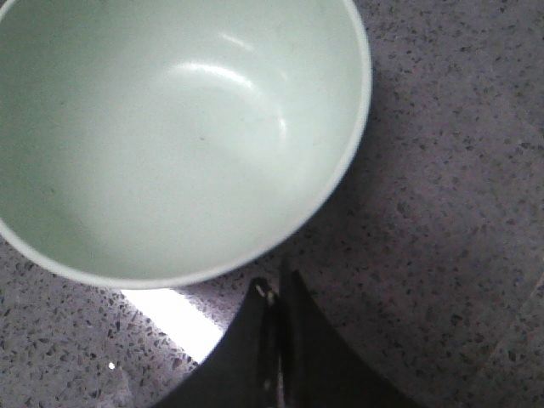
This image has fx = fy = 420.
Prompt: 9 cm — is the point at (x=345, y=240) closer than that to the camera? Reply YES or NO.
Response: NO.

Prompt: How far back from the lens is the point at (x=287, y=174) in centimeters?
Response: 16.9

Prompt: closest to cam between the point at (x=490, y=305) and the point at (x=433, y=59)?
Response: point at (x=490, y=305)

Prompt: What's the distance from my viewpoint to the point at (x=123, y=335) in centimeters?
Response: 16.7

Prompt: How far would I have to move to get from the point at (x=490, y=305) to the point at (x=345, y=240) in a straight line in centimeters?
Response: 5.8

Prompt: From the point at (x=123, y=335), how far is the point at (x=168, y=194) in centimeters?
Response: 5.9

Prompt: How far back from the lens is the point at (x=168, y=194) in centimeters?
Response: 17.8

